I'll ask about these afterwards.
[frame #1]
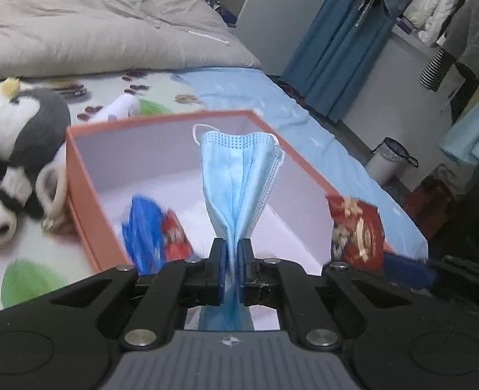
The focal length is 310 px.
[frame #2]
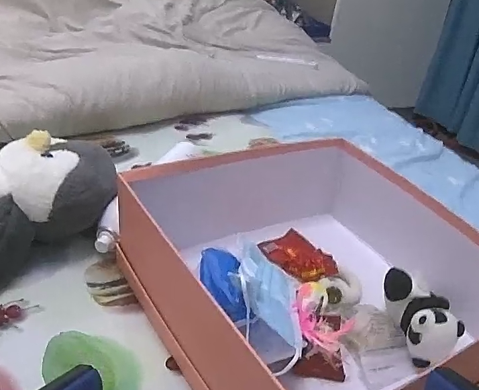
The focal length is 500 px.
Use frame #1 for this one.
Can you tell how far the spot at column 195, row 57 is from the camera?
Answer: 30.8 inches
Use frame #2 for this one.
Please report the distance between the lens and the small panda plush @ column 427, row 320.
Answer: 17.5 inches
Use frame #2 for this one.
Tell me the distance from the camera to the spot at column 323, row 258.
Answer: 22.5 inches
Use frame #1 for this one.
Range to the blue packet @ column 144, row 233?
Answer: 12.9 inches
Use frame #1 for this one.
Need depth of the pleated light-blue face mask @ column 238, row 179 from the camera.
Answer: 7.1 inches
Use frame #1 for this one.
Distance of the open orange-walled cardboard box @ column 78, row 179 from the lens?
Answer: 11.5 inches
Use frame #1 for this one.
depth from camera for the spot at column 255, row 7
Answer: 69.1 inches
